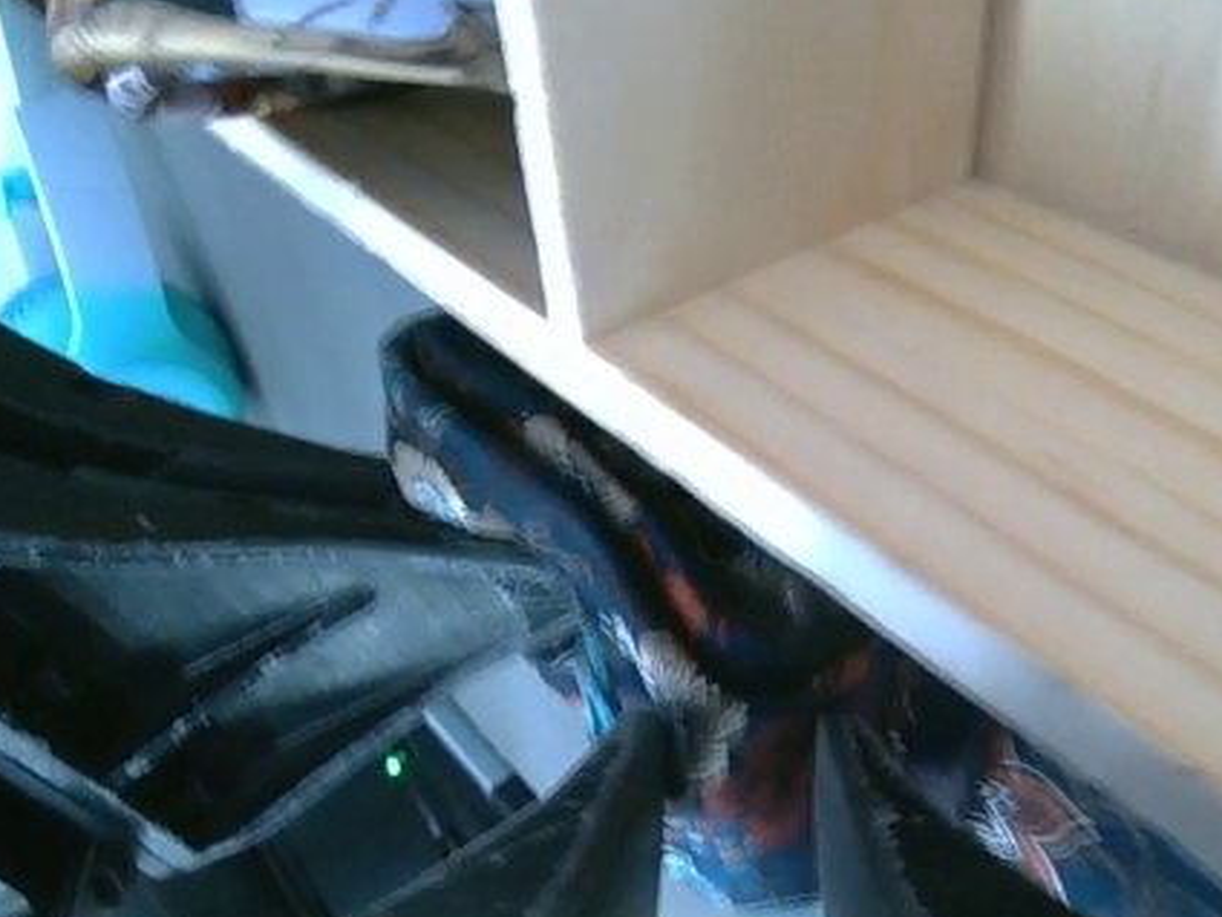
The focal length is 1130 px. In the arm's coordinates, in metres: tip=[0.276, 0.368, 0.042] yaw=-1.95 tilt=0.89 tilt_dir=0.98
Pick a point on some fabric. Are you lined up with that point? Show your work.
Fabric: at (704, 627)
Going straight down, the gripper lands at: (738, 730)
Error right in the picture ≈ -0.004 m
Error up in the picture ≈ 0.017 m
Picture right, in the arm's axes = (cos(yaw), sin(yaw)) = (cos(-1.95), sin(-1.95)) = (-0.370, -0.929)
Picture up, in the arm's axes = (-sin(yaw), cos(yaw)) = (0.929, -0.370)
Move = error right × picture right + error up × picture up = -0.004 × (-0.370, -0.929) + 0.017 × (0.929, -0.370) = (0.017, -0.003) m
New position = tip + move = (0.276, 0.368) + (0.017, -0.003) = (0.293, 0.365) m
Distance to move = √(0.017² + (-0.003)²) = 0.017 m
Lined up (within 0.02 m)? 0.017 < 0.02, so yes
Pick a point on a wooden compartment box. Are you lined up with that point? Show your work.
Wooden compartment box: at (969, 220)
Going straight down, the gripper lands at: (738, 730)
Error right in the picture ≈ 0.015 m
Error up in the picture ≈ 0.071 m
Picture right, in the arm's axes = (cos(yaw), sin(yaw)) = (cos(-1.95), sin(-1.95)) = (-0.370, -0.929)
Picture up, in the arm's axes = (-sin(yaw), cos(yaw)) = (0.929, -0.370)
Move = error right × picture right + error up × picture up = 0.015 × (-0.370, -0.929) + 0.071 × (0.929, -0.370) = (0.060, -0.040) m
New position = tip + move = (0.276, 0.368) + (0.060, -0.040) = (0.336, 0.328) m
Distance to move = √(0.060² + (-0.040)²) = 0.072 m
Lined up (within 0.02 m)? 0.072 ≥ 0.02, so no
